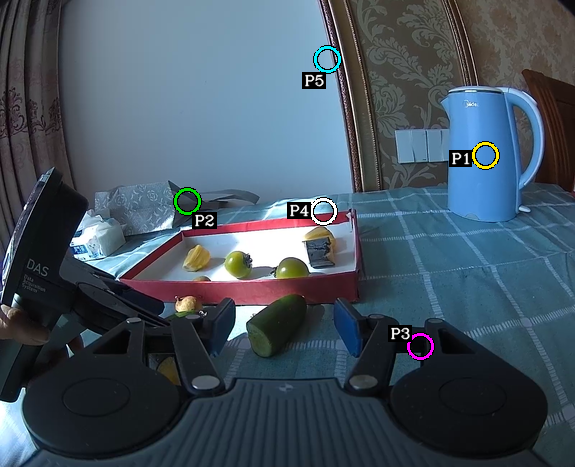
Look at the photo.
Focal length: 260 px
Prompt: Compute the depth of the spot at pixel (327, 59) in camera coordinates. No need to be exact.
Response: ~641 mm.

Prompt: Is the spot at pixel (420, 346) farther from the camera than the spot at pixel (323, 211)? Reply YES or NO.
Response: NO.

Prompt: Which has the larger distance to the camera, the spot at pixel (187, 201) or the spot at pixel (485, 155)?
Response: The spot at pixel (187, 201).

